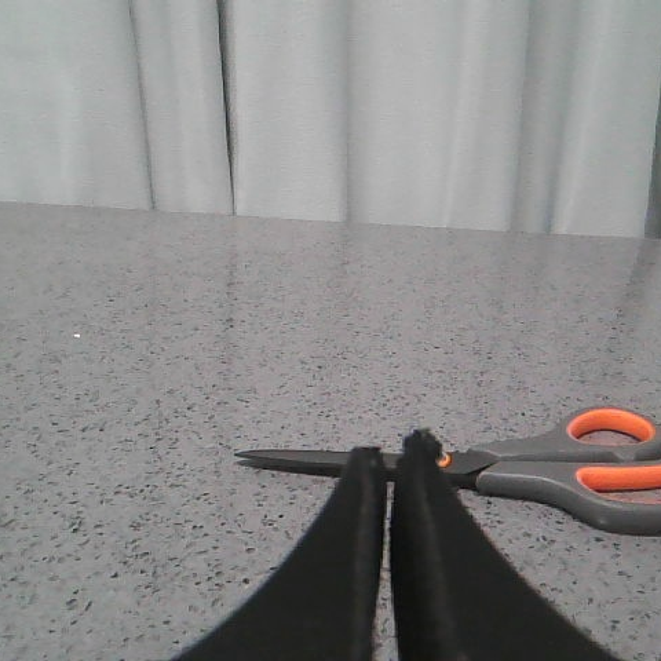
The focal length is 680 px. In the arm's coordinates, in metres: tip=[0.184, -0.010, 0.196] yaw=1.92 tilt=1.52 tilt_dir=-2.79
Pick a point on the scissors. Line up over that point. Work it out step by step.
Scissors: pixel (557, 470)
Where the gripper would land: below the image
Offset right in the image ≈ 0.075 m
Offset up in the image ≈ 0.131 m
Image right, in the arm's axes = (cos(yaw), sin(yaw)) = (cos(1.92), sin(1.92)) = (-0.342, 0.940)
Image up, in the arm's axes = (-sin(yaw), cos(yaw)) = (-0.940, -0.342)
Move = offset right × image right + offset up × image up = 0.075 × (-0.342, 0.940) + 0.131 × (-0.940, -0.342) = (-0.149, 0.026) m
New position = tip + move = (0.184, -0.010) + (-0.149, 0.026) = (0.035, 0.016) m
Length of the move = √((-0.149)² + 0.026²) = 0.151 m
Lined up before the move (within 0.02 m)? 0.151 ≥ 0.02, so no
